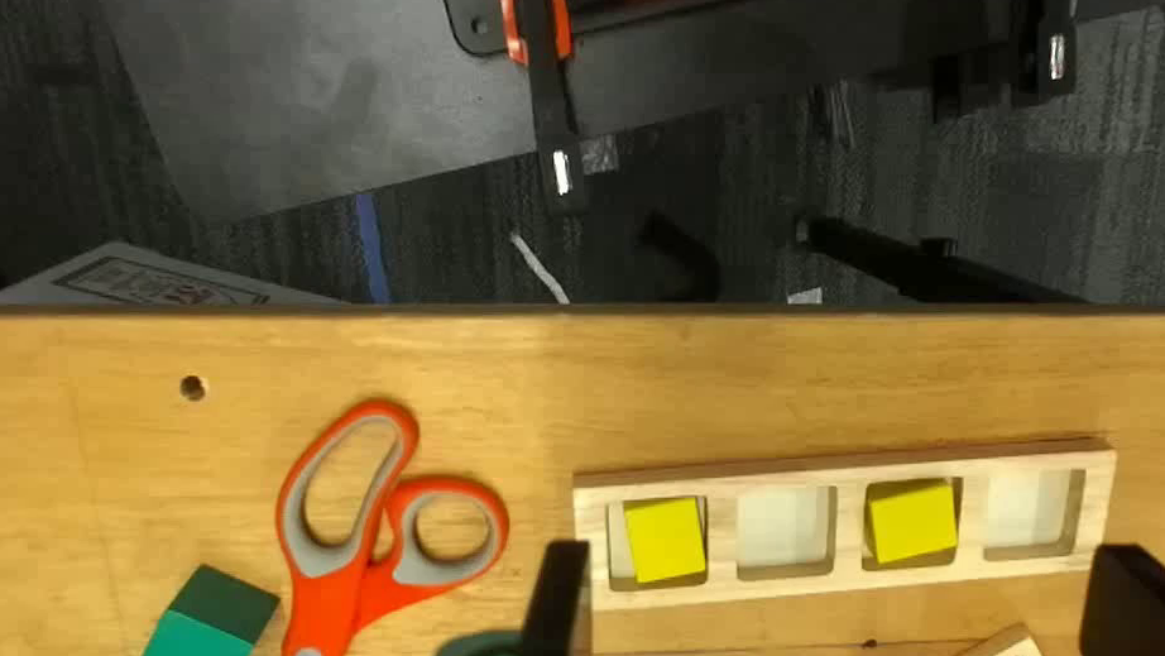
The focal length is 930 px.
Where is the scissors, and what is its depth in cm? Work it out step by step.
Location: (353, 588)
Edges: (306, 449), (406, 606)
Size in pixels = √((406 − 306)² + (606 − 449)²) = 186 px
Real size ≈ 7.1 cm
Depth = focal length × real size / size in pixels = 930 × 7.1 / 186 = 35.5 cm
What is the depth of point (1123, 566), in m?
0.147
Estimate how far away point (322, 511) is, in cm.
35.1
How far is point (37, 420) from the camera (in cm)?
32.6
